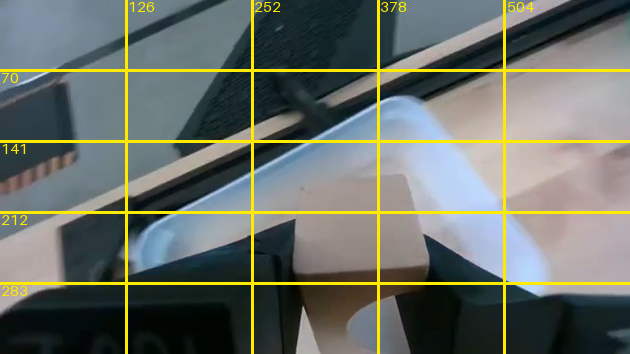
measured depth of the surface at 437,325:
6.5 centimetres
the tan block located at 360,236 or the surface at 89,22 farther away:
the surface at 89,22
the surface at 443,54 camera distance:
25.5 centimetres
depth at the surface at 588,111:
23.5 centimetres
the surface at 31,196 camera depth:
130.6 centimetres
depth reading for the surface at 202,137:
60.7 centimetres
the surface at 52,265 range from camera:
24.5 centimetres
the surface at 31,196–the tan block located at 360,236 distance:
171.4 centimetres
